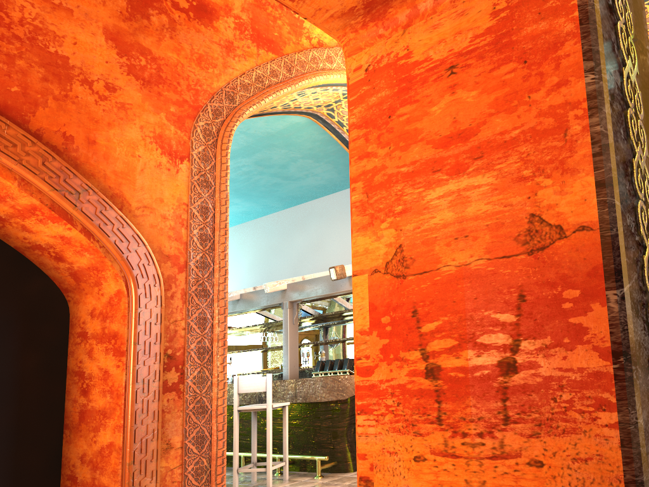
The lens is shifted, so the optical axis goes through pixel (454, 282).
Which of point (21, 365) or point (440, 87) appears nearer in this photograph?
point (440, 87)

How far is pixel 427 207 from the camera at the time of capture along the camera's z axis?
2.07m

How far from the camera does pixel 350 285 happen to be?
23.1 feet

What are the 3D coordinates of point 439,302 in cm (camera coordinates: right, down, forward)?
(-5, 7, 200)

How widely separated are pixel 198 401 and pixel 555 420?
9.79 ft

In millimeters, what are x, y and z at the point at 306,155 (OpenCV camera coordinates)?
(-2195, -1845, 7877)

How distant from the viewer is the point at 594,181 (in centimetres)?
171

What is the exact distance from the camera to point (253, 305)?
8.14 m

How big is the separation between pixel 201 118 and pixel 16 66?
1140 millimetres

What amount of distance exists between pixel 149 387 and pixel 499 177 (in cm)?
285

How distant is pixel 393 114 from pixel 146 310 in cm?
238

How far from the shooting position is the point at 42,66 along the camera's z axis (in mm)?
3255

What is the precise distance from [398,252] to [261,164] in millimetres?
6747

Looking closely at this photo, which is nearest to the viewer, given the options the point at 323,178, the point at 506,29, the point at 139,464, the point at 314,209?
the point at 506,29

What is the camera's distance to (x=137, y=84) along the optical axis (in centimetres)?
373

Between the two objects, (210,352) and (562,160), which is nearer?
(562,160)

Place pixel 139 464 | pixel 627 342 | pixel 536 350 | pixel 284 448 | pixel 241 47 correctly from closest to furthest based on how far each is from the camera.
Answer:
1. pixel 627 342
2. pixel 536 350
3. pixel 139 464
4. pixel 241 47
5. pixel 284 448

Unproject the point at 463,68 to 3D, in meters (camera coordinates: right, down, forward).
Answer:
(0.02, -0.81, 2.04)

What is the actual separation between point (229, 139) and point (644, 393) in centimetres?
375

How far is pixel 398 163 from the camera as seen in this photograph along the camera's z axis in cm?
218

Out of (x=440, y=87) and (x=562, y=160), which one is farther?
(x=440, y=87)

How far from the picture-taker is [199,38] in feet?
13.7

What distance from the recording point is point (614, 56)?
6.24 feet
